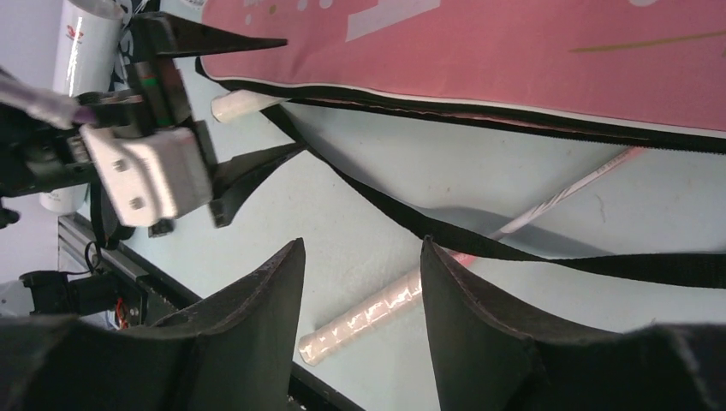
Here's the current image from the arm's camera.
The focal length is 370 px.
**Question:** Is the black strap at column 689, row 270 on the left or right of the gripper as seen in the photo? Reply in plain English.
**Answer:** To center on the black strap at column 689, row 270, the arm must translate right.

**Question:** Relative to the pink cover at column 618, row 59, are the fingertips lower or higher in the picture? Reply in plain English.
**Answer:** The fingertips are lower in the picture.

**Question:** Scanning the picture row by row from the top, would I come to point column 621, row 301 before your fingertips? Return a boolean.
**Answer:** False.

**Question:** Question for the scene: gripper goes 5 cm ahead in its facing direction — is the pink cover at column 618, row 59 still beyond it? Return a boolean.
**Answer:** True

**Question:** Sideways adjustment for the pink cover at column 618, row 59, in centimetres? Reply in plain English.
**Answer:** Centering the tool tip on the pink cover at column 618, row 59 calls for a sideways translation of 13.8 cm right.

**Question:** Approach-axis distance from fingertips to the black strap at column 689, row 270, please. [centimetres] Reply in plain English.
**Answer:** The forward distance from the fingertips along the gripper's pointing direction to the black strap at column 689, row 270 is 2.0 cm.

